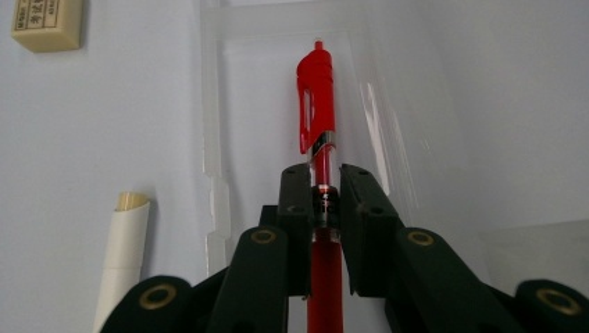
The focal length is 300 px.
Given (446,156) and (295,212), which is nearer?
(295,212)

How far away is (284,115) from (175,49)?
64mm

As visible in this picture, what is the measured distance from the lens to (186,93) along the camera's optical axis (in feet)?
0.462

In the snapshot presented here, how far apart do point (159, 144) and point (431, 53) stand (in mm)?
137

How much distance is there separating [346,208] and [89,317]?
10.7 cm

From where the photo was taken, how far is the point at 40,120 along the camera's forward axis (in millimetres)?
136

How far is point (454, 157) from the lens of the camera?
134mm

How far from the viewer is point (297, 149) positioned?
13.4cm

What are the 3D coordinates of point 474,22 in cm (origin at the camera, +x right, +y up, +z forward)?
(9.4, 7.5, 15.5)

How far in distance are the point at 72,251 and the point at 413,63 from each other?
17.3 cm

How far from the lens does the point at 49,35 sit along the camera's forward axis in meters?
0.136

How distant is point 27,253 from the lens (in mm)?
120

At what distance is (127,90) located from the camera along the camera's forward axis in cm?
14.1

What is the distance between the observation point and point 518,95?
0.144 metres

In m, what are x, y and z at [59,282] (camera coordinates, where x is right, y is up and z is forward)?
(-0.092, -0.046, 0.117)

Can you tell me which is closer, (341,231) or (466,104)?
(341,231)
